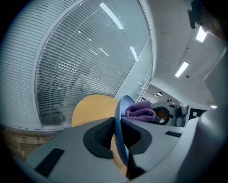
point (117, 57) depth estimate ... 25.1 in
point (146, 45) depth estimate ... 34.9 in
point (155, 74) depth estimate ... 126.8 in
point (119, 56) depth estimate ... 25.1 in
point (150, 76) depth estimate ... 100.7 in
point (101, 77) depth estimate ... 25.2 in
